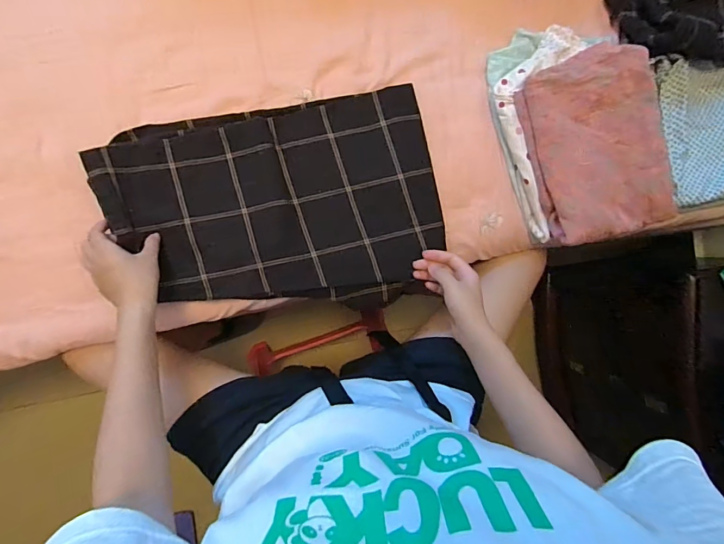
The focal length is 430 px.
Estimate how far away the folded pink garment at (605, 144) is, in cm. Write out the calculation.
Edge pixels: (575, 54), (622, 235)
Real size: about 25.5 cm
Size in pixels = sqrt((622 - 575)^2 + (235 - 54)^2) = 187 px
Distance = focal length * real size / size in pixels = 430 * 25.5 / 187 = 58.6 cm
